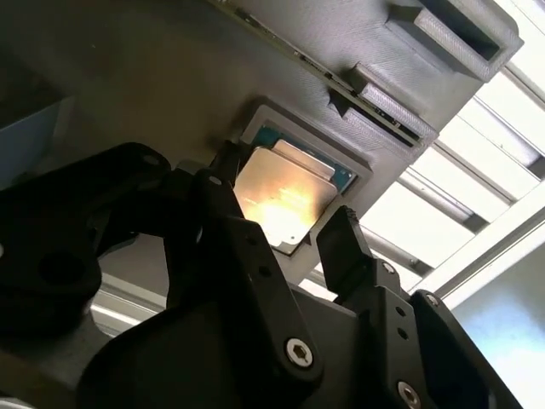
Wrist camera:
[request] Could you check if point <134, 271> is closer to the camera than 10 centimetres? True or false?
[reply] False.
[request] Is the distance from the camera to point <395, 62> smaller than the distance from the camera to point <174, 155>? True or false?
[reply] True.
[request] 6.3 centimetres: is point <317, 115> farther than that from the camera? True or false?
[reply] True.
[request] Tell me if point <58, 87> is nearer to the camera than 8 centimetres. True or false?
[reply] False.
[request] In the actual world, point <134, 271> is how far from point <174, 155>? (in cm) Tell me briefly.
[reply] distance from point <134, 271> to point <174, 155> is roughly 7.9 centimetres
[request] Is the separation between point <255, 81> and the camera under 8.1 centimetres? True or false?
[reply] False.
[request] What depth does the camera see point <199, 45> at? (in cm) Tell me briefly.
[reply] The camera sees point <199, 45> at a depth of 12.9 centimetres.
